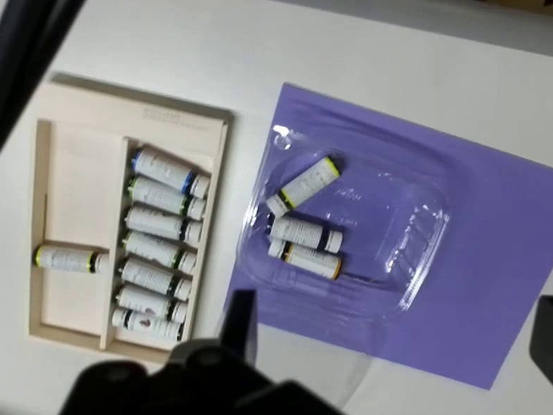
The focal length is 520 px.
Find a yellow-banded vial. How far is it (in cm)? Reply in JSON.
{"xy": [53, 257], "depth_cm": 54.6}
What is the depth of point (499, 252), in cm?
55.3
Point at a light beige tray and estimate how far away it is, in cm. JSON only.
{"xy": [97, 118], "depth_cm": 49.1}
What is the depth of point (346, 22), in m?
0.480
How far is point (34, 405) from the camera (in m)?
0.647
